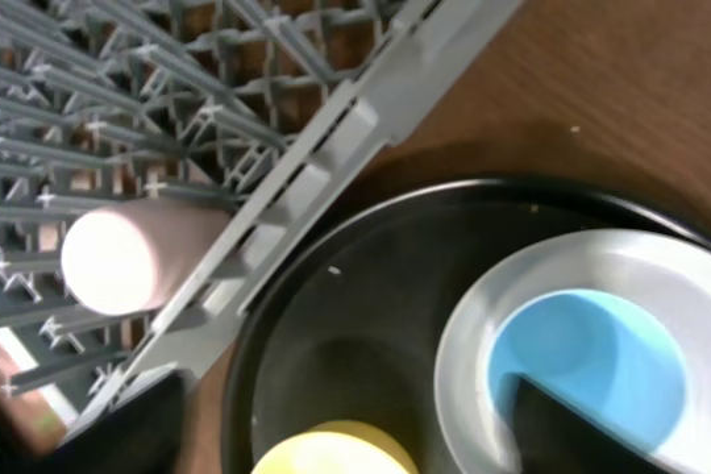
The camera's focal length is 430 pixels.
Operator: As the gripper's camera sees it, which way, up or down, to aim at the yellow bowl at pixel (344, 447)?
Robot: Down.
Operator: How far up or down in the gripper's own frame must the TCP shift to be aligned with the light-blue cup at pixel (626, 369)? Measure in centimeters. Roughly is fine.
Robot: Down 6 cm.
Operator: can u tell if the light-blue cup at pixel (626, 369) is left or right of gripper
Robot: Right.
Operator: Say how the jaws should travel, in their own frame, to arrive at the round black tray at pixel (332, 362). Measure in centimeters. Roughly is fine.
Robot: Left 1 cm, down 13 cm and forward 16 cm.
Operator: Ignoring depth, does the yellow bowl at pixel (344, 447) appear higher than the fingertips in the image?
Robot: No.
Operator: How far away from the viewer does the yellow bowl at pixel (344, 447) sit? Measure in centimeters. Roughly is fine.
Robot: Approx. 25 cm.
